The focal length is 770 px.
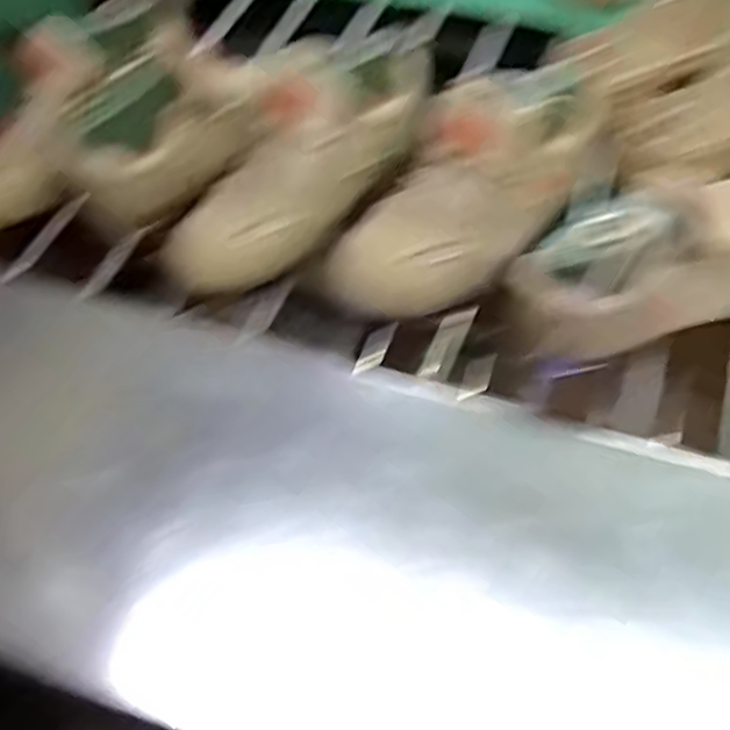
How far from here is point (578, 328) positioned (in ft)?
1.650

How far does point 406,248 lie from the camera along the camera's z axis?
1.808 ft

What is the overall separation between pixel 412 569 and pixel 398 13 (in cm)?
57.7

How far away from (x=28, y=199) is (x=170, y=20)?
0.621 feet

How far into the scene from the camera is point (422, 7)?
80.2cm

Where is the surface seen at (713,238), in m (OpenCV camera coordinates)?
(0.226, -0.082, 0.496)

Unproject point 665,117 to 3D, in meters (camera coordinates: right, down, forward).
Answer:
(0.259, -0.213, 0.659)

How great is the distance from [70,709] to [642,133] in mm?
993

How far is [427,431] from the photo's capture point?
0.491 meters

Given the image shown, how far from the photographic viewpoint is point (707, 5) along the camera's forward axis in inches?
31.83

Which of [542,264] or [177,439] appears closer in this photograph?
[542,264]

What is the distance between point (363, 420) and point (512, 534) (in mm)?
118

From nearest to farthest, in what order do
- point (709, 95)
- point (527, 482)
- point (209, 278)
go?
1. point (527, 482)
2. point (209, 278)
3. point (709, 95)

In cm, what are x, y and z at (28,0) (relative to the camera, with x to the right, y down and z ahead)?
(-29.7, -32.1, 68.9)

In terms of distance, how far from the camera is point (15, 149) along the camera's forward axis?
617 mm

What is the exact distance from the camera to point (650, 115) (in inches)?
25.87

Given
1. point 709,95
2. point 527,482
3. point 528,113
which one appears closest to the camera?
point 527,482

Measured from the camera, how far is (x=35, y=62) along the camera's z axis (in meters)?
0.613

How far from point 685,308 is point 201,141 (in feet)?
1.265

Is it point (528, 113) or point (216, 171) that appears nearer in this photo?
point (528, 113)

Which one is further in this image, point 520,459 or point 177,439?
point 177,439

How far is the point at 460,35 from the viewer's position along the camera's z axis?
80.3 cm

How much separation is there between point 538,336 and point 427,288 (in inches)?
3.66
